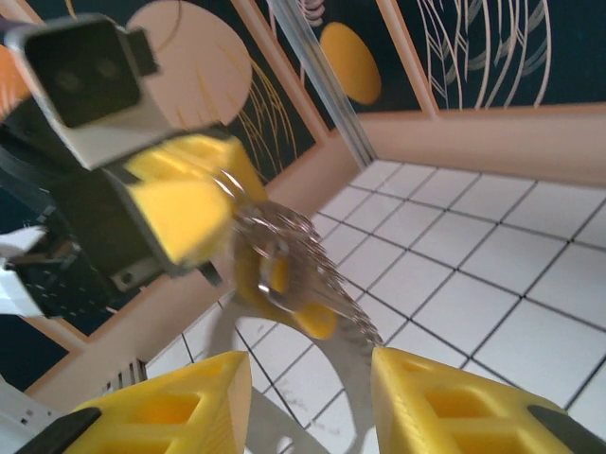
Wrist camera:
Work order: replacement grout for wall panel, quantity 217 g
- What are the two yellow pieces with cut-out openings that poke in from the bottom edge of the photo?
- They are the fingers of the gripper that the camera is mounted on.
- What's the length of the vector from the spot at <276, 278> to point <465, 206> (centimeters)? Round it. Tell me briefly.
- Looks like 56 cm.
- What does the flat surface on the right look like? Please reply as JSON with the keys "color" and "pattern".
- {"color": "white", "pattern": "square tiles with dark lines between them"}
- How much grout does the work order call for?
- 217 g
- Please estimate how far point <124, 367> lies from point <557, 226>. Answer in centimeters. Round it. Tell me briefly.
- Approximately 85 cm.
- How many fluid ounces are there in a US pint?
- There are 16 US fluid ounces in a US pint.
- Can you tell how far the spot at <276, 278> is from the camera (centimeters)? Round it. Tell me briefly.
- 14 cm or so.
- From the camera's point of view, which is nearer: point <465, 206> or point <202, 195>? Tell me briefly.
- Going with point <202, 195>.
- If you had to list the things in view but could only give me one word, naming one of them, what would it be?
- Gripper
